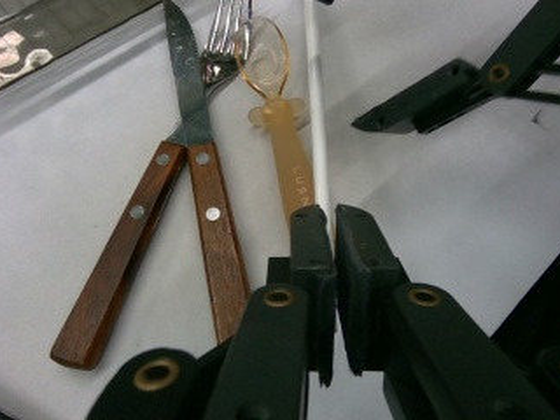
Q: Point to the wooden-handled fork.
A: [224, 34]
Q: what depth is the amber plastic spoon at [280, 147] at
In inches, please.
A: 6.6 in.
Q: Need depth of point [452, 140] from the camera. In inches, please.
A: I'd estimate 7.1 in.
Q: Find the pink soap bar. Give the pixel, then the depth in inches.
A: I'd need a view that shows the pink soap bar, and this one doesn't.
